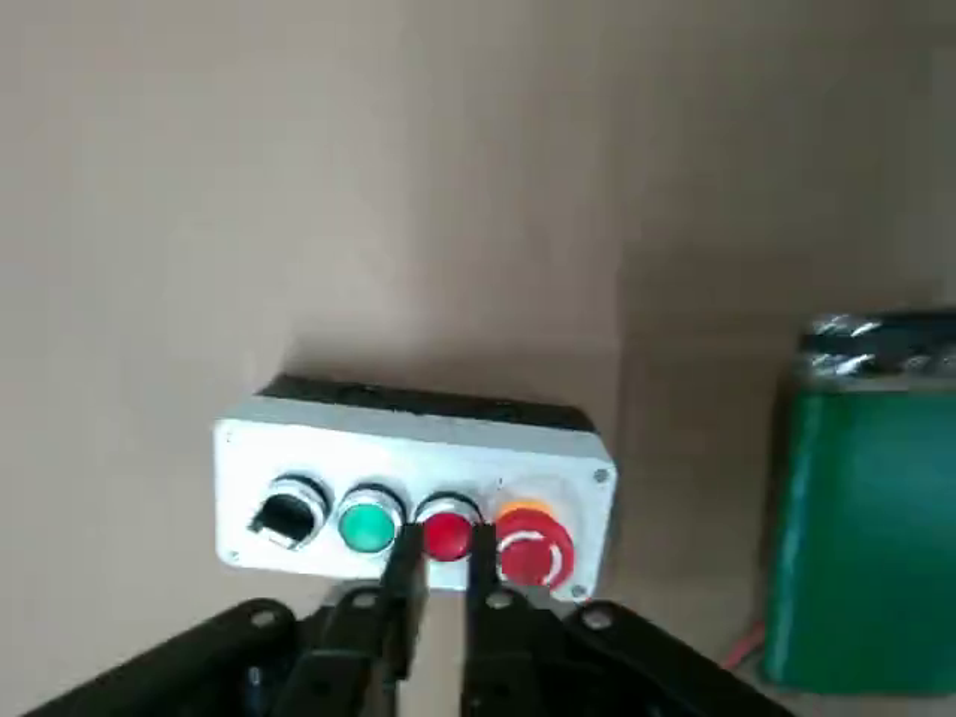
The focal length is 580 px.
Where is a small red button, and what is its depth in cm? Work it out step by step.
Position in the image: (445, 529)
Edges: (447, 513), (447, 560)
Span in the image = 560 − 513 = 47 px
Real span ≈ 2.0 cm
Distance from the camera = focal length × real span ÷ span in the image = 580 × 2.0 ÷ 47 = 24.7 cm
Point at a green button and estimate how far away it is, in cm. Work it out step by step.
Position in the image: (366, 529)
Edges: (367, 505), (367, 551)
Span in the image = 551 − 505 = 46 px
Real span ≈ 2.0 cm
Distance from the camera = focal length × real span ÷ span in the image = 580 × 2.0 ÷ 46 = 25.2 cm
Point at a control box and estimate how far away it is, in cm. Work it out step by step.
Position in the image: (326, 463)
Edges: (216, 466), (609, 509)
Span in the image = √((609 − 216)² + (509 − 466)²) = 395 px
Real span ≈ 16.9 cm
Distance from the camera = focal length × real span ÷ span in the image = 580 × 16.9 ÷ 395 = 24.8 cm
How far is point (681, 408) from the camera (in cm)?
30.5
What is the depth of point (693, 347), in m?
0.30
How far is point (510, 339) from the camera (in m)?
0.30
